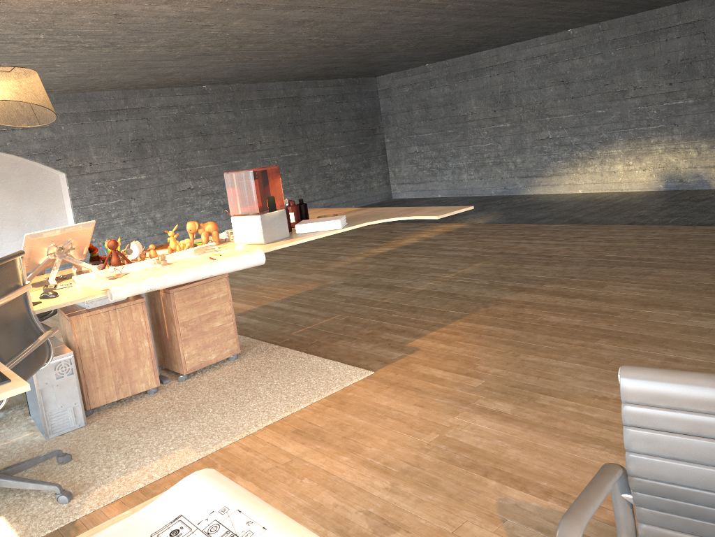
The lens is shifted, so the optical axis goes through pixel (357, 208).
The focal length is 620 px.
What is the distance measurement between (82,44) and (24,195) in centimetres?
395

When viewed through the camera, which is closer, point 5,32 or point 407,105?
point 5,32

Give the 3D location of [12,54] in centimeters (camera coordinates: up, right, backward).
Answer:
(145, -326, -581)

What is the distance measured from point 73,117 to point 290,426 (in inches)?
296

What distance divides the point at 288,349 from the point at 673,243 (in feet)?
11.7

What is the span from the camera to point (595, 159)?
977 cm

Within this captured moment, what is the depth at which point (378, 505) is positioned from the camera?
218cm

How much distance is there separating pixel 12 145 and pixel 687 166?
9423mm

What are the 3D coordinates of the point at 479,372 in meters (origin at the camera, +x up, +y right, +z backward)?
(-0.85, 0.64, -3.22)

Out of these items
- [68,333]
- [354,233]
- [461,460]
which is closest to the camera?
[461,460]

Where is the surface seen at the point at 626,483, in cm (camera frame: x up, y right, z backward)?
(-47, 46, -105)

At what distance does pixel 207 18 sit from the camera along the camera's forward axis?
5.44 metres

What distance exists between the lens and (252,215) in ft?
12.3

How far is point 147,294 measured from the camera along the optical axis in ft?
12.6

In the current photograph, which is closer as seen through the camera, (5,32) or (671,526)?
(671,526)

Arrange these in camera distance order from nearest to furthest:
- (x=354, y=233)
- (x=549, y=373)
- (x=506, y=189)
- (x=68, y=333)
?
(x=549, y=373)
(x=68, y=333)
(x=354, y=233)
(x=506, y=189)

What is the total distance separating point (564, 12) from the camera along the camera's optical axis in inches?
312

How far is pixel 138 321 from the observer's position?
3.46 meters

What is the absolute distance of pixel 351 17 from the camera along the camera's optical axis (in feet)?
20.7

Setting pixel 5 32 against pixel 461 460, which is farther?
pixel 5 32

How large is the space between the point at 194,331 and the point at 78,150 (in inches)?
249

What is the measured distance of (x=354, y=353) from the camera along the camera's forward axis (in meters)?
3.77

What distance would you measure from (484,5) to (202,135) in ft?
18.0
